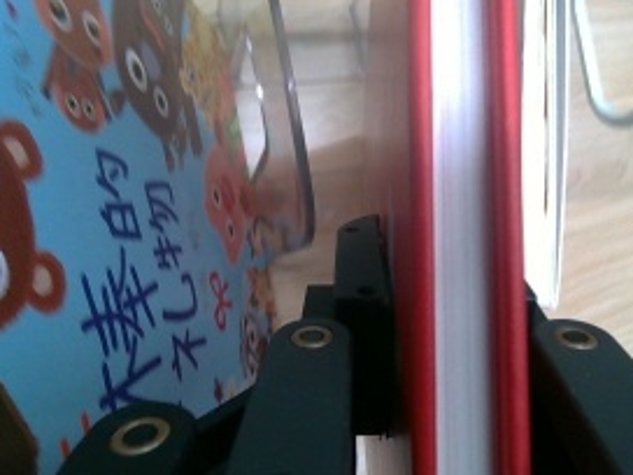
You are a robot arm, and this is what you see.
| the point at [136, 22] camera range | 17.5 centimetres |
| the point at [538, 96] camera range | 18.6 centimetres |
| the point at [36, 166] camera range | 11.1 centimetres |
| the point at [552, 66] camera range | 18.8 centimetres |
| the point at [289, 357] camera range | 7.0 centimetres |
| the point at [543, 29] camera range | 19.0 centimetres |
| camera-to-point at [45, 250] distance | 10.8 centimetres |
